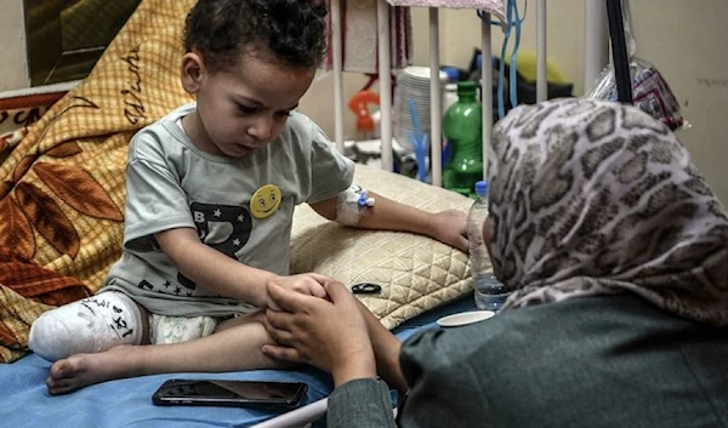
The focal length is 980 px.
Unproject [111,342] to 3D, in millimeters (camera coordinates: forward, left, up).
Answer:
(1408, 363, -185)

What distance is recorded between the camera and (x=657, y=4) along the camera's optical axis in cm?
203

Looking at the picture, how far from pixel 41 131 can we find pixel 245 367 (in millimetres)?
741

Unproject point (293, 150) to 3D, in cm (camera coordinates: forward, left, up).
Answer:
(153, 11, 10)

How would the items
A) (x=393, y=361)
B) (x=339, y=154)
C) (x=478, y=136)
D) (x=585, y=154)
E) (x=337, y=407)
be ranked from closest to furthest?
(x=585, y=154) → (x=337, y=407) → (x=393, y=361) → (x=339, y=154) → (x=478, y=136)

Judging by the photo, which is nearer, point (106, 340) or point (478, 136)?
point (106, 340)

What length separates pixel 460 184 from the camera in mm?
2219

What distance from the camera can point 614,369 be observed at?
845 millimetres

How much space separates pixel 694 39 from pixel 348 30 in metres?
0.70

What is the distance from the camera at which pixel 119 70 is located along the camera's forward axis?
1874 mm

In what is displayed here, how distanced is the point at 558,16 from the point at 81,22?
1115 mm

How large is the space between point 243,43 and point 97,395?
20.3 inches

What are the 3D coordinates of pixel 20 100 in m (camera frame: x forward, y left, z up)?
(1.89, 0.66, 0.22)

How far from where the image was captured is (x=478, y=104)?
2.29 metres

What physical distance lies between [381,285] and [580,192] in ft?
2.49

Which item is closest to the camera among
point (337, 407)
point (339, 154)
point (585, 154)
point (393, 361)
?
point (585, 154)

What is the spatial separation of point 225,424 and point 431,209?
2.34 ft

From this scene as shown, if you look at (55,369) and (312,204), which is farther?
(312,204)

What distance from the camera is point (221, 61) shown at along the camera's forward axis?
4.48ft

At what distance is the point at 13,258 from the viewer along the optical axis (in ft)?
5.36

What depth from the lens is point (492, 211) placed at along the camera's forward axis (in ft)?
3.05

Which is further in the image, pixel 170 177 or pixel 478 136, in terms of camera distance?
pixel 478 136

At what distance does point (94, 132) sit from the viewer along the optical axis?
1785mm
